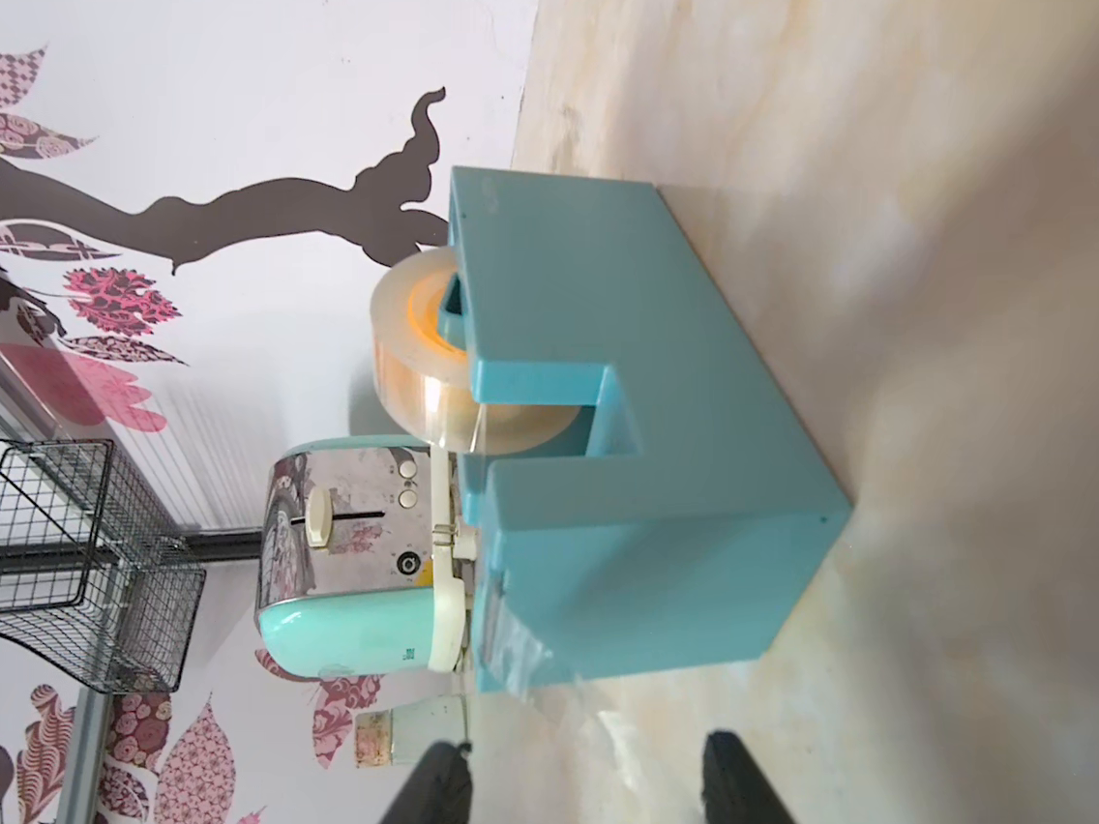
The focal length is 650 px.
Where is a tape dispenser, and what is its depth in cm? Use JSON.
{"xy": [631, 452], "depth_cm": 11.0}
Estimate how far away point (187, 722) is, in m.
0.870
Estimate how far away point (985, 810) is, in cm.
8.2
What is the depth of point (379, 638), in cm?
61.9
